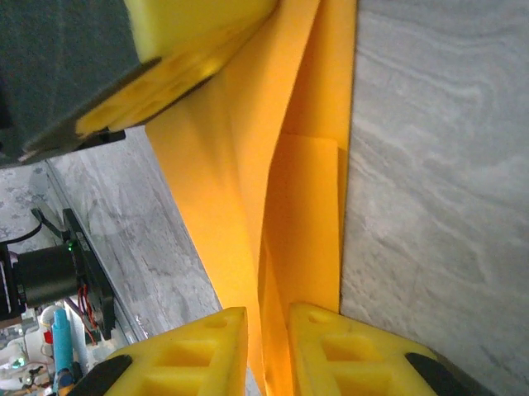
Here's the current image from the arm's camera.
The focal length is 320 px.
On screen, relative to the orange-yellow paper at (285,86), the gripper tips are lower.
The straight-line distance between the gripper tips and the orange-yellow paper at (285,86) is 7 centimeters.
